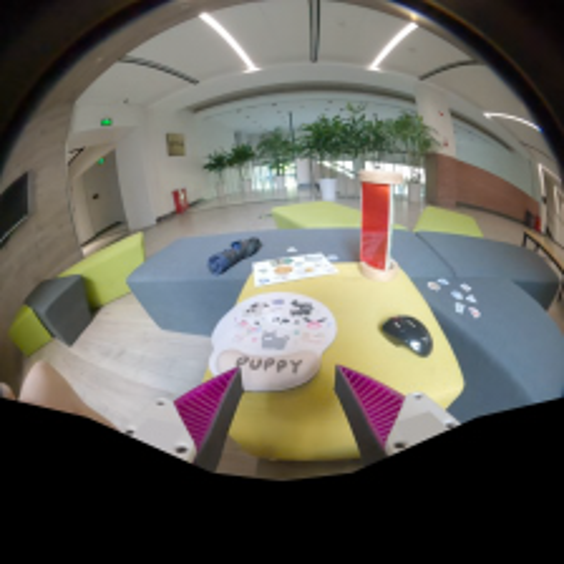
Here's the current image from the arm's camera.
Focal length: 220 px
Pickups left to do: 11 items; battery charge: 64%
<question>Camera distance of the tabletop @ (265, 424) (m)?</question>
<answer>Approximately 0.265 metres</answer>
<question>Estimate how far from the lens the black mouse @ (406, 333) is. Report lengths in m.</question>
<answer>Approximately 0.306 metres</answer>
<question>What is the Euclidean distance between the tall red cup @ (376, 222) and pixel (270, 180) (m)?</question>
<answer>Approximately 6.068 metres</answer>
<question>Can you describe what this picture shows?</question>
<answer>A gripper faces a seating area in a bright indoor lobby, with several objects resting on yellow and grey seats and green plants in the background.</answer>
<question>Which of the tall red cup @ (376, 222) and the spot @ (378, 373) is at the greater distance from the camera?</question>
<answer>The tall red cup</answer>
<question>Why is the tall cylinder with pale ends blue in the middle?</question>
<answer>The tall cylinder is red in the middle, not blue.</answer>
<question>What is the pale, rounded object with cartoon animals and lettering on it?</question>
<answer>A mouse pad with a wrist rest</answer>
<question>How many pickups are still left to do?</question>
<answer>11 items</answer>
